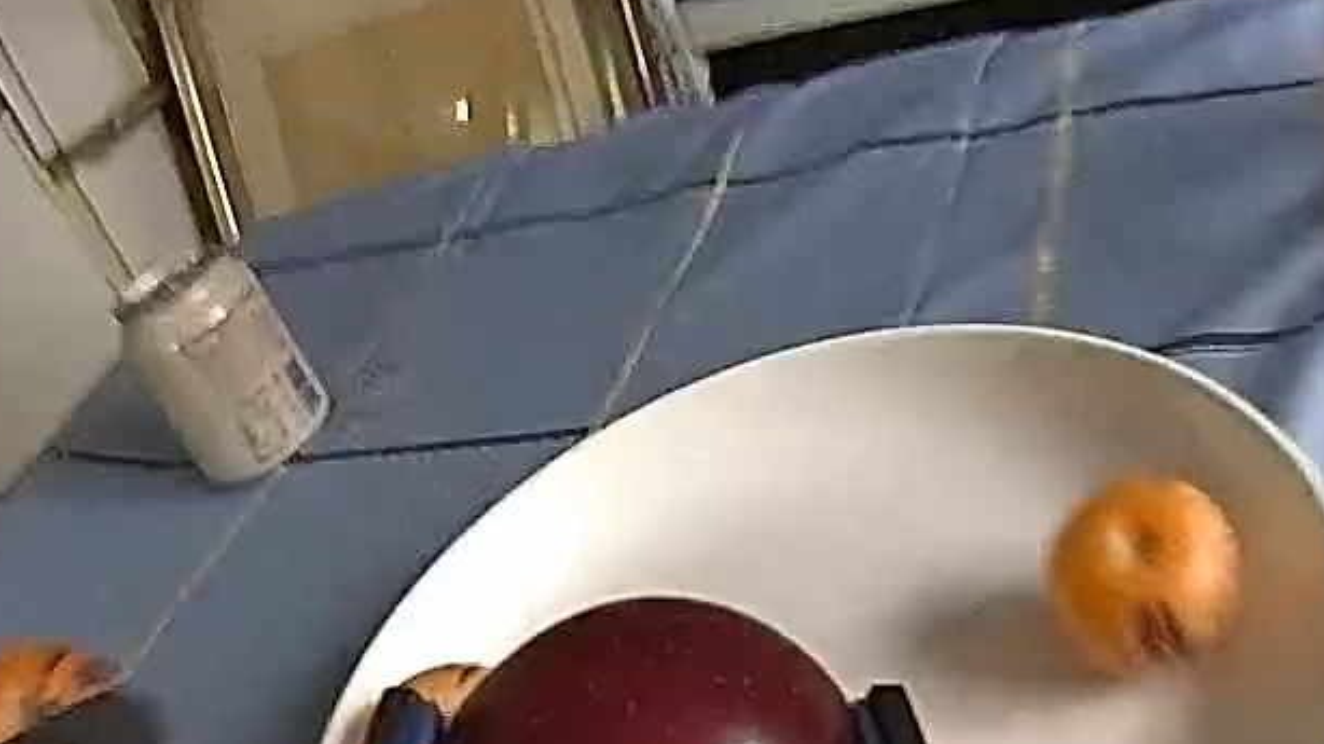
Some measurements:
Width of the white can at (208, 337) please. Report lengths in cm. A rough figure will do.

roughly 6 cm

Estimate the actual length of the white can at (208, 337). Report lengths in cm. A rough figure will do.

roughly 9 cm

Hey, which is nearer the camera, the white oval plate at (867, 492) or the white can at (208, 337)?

the white oval plate

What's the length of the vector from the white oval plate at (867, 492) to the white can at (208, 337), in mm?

roughly 283 mm

